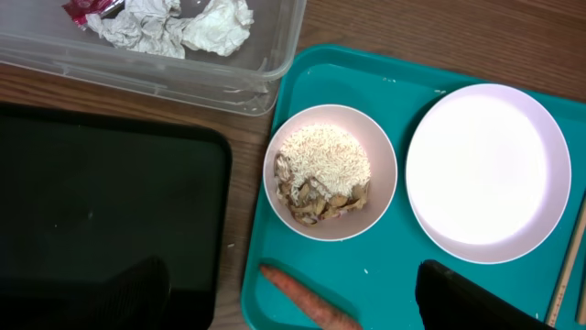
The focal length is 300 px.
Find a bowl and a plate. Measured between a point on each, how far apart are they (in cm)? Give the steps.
Bowl: pixel (332, 229), depth ≈ 27.6 cm
Plate: pixel (489, 170), depth ≈ 32.7 cm
Difference across the image ≈ 18.9 cm
Depth difference = 32.7 − 27.6 = 5.1 cm
Total distance = √(difference across the image² + depth difference²) = √(18.9² + 5.1²) = 19.6 cm
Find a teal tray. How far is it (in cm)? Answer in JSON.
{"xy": [391, 87], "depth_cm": 31.7}
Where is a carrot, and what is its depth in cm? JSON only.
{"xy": [326, 315], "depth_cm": 28.6}
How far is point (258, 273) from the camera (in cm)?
30.1
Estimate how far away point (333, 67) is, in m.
0.31
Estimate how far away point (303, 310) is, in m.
0.29
